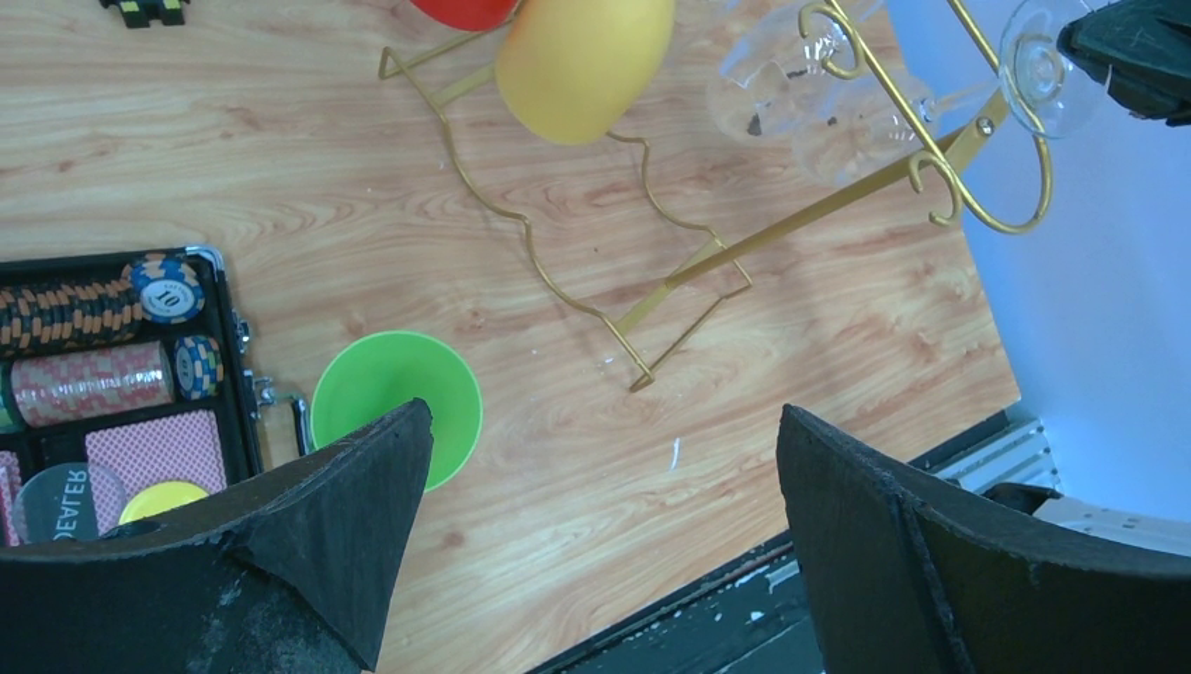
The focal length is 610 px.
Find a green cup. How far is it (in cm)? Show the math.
Pixel: (399, 365)
Endpoints: (325, 373), (479, 433)
Size in pixels = √((479 − 325)² + (433 − 373)²) = 165 px
True size ≈ 8.1 cm
Distance from the camera = focal length × true size / size in pixels = 610 × 8.1 / 165 = 29.9 cm
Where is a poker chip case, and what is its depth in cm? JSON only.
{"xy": [72, 431], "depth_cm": 35.5}
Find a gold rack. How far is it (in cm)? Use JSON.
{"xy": [948, 153], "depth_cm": 27.0}
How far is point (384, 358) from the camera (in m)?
0.315
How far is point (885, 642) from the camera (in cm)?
9.1
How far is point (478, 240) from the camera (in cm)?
51.1
